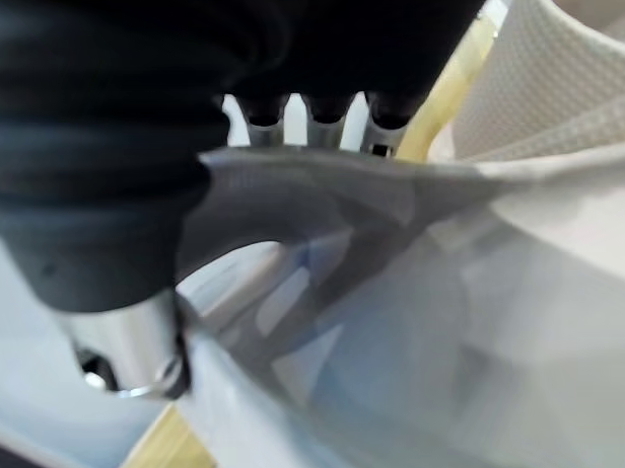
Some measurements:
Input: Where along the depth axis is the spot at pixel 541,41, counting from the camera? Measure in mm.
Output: Looks like 150 millimetres.
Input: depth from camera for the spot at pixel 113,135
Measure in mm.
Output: It's roughly 46 millimetres from the lens.
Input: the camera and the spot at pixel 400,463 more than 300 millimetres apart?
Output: Nope.
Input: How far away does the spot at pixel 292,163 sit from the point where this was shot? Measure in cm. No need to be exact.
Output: It's 11 centimetres away.
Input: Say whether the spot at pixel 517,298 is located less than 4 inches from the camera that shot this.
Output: Nope.
